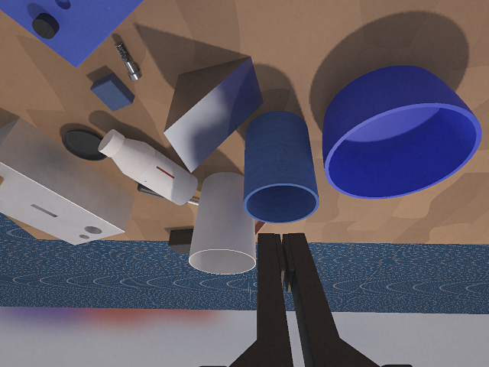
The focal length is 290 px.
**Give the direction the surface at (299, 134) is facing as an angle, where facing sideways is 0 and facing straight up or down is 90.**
0 deg.

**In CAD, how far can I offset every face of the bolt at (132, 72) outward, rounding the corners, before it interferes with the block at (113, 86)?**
0.6 in.

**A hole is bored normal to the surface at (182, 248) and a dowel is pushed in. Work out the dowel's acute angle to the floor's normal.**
1 deg.

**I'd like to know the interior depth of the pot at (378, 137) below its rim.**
2.4 in.

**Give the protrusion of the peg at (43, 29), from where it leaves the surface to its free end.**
0.3 in.

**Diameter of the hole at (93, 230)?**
1.0 in.

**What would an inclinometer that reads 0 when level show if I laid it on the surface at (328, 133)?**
85 deg.

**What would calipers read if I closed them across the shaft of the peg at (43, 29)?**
0.5 in.

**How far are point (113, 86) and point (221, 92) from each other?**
4.3 in.

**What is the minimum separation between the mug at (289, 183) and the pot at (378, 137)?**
0.4 in.

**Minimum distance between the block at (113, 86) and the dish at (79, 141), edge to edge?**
2.2 in.

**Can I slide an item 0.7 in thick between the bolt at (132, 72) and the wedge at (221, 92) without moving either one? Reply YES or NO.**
YES.

